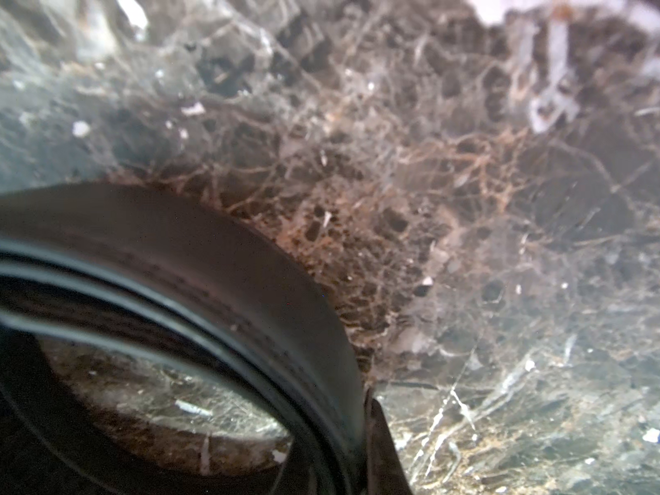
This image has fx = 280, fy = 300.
Estimate the camera's range to the point at (x=377, y=285). A rough figure will do.
8 centimeters.
Which one's nearer, the point at (x=246, y=219) or the point at (x=170, y=396)?
The point at (x=246, y=219).
In the actual world, the point at (x=246, y=219) is how far from the point at (x=591, y=201)? A rough figure will do.
9 centimeters.
Please tell me the depth of the point at (x=98, y=470) as seen from the camera. A rough figure will do.
11 centimeters.
How far back from the lens is the point at (x=246, y=96)? A rough figure will do.
7 centimeters.
The point at (x=591, y=201) — depth? A rough figure will do.
7 centimeters.
how far away is the point at (x=246, y=96) from the point at (x=170, y=396)
A rough figure will do.
10 centimeters.
